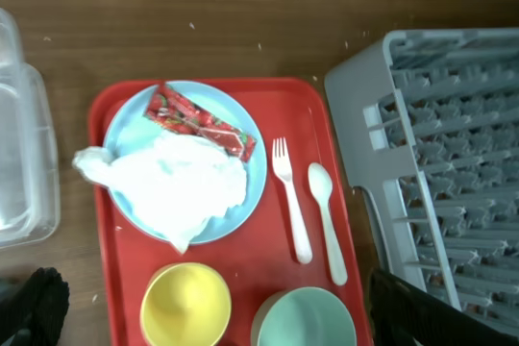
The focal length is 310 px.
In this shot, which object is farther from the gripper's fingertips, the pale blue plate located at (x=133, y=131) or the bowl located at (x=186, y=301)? The pale blue plate.
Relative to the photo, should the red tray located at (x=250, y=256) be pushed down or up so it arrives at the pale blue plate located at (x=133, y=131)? Up.
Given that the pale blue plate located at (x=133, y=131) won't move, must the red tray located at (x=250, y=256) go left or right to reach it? Left.
